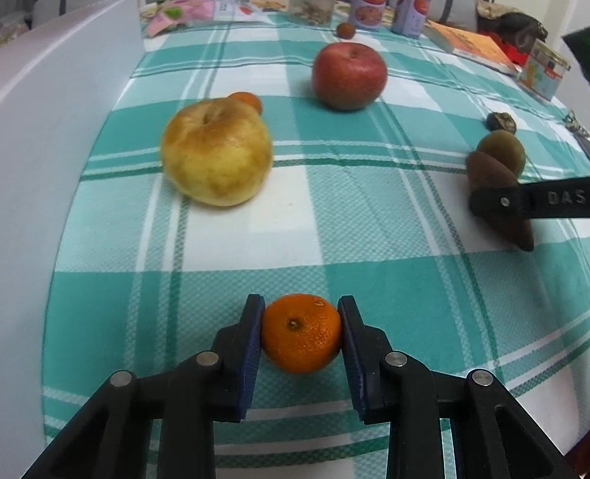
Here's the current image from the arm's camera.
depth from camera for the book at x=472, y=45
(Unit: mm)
442
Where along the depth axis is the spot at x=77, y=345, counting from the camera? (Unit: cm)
11.6
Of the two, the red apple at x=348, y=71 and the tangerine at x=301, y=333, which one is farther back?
red apple
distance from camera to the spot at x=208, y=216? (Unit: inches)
6.6
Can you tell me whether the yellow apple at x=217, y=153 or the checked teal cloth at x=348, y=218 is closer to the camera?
yellow apple
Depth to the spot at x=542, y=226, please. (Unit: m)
0.191
